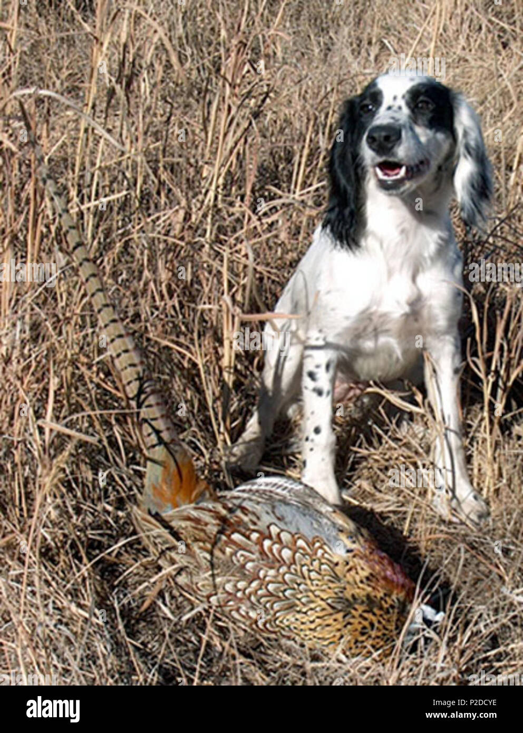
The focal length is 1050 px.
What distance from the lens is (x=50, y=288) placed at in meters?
3.02

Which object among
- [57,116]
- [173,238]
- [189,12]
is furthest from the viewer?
[189,12]

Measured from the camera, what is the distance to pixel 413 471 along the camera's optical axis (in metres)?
3.41

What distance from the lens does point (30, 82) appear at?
482 centimetres

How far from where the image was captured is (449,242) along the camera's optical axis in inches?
133

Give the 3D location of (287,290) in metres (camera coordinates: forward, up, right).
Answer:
(3.67, 0.26, 0.09)

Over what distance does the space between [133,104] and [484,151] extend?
57.2 inches

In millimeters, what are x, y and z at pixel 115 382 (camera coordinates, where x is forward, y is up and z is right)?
(3055, -45, -424)

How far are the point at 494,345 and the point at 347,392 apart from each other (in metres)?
0.57

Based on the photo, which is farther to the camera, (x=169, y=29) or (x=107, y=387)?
(x=169, y=29)

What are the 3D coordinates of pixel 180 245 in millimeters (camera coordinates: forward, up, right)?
(3379, 388, -259)

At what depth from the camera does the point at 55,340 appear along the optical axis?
113 inches

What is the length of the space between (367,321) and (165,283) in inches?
25.5

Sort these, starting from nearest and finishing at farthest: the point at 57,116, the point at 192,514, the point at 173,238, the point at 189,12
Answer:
the point at 192,514 < the point at 173,238 < the point at 57,116 < the point at 189,12

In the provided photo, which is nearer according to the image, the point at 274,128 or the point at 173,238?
the point at 173,238

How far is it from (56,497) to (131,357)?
0.43 m

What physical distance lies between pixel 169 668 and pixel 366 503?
99 centimetres

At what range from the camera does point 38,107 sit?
4289 mm

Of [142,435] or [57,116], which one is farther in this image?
[57,116]

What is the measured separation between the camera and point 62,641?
8.14 ft

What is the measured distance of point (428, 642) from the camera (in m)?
2.63

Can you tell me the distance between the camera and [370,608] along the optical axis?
2.50m

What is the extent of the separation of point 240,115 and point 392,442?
130 cm
